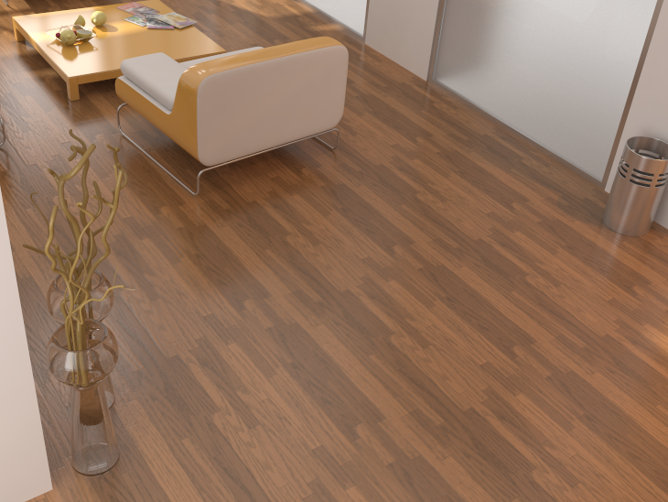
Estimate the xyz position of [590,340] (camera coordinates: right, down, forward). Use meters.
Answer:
(1.09, 0.38, 3.40)

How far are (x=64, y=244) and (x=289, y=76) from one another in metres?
1.31

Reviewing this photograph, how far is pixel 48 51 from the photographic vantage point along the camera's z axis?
4906 mm

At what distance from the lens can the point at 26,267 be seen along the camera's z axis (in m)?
3.51

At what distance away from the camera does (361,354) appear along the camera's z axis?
10.6 feet

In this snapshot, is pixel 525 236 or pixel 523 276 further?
pixel 525 236

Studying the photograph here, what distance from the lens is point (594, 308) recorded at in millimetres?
3573

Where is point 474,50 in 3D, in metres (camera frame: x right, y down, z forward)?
(0.88, -1.25, 4.98)

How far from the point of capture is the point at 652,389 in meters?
3.18

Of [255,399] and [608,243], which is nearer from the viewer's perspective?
[255,399]

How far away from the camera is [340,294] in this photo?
352cm

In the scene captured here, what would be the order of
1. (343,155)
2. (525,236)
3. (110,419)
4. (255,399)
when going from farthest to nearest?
(343,155), (525,236), (255,399), (110,419)

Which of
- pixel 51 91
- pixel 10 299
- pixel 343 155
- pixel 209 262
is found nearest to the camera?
pixel 10 299

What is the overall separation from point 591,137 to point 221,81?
6.78 ft

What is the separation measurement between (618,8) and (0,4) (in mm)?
4261

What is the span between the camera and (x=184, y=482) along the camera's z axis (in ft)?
8.82

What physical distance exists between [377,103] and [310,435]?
2.71 m

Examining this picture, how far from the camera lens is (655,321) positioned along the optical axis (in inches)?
139

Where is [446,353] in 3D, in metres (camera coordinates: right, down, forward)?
(0.45, 0.41, 3.27)

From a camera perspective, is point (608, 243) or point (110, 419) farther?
point (608, 243)

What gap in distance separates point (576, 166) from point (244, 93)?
1963 mm

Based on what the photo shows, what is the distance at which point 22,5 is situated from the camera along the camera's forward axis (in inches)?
231

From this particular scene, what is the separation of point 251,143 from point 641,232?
2025mm
